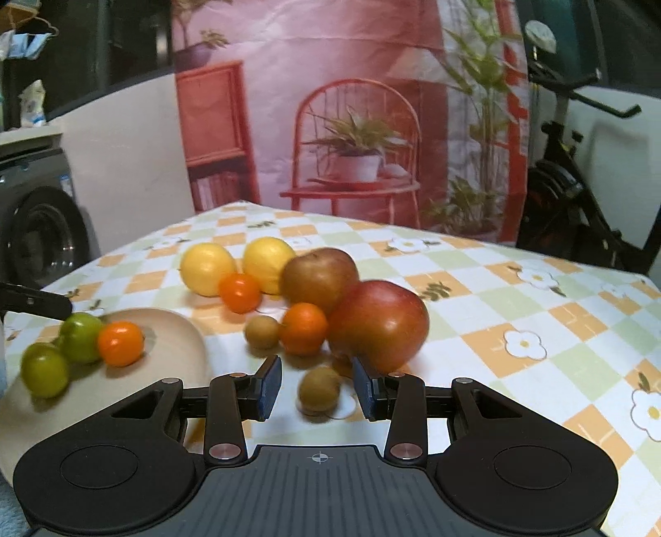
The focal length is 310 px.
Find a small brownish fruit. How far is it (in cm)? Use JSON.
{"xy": [320, 385], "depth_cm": 17.0}
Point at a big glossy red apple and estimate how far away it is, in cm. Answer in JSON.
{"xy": [379, 321], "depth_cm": 17.5}
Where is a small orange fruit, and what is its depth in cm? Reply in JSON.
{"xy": [304, 325], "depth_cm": 20.9}
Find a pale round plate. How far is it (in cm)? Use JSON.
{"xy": [175, 351], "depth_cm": 22.4}
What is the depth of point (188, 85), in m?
0.699
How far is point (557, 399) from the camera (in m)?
0.152
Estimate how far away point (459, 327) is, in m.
0.238
